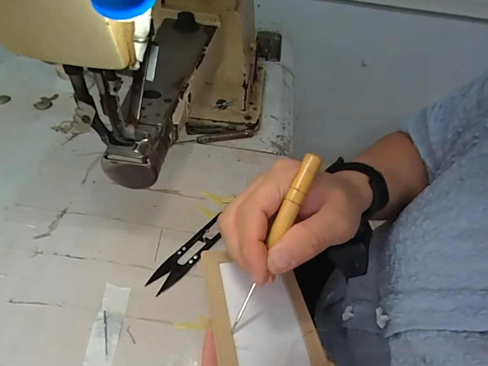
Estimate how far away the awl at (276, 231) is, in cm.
20.5
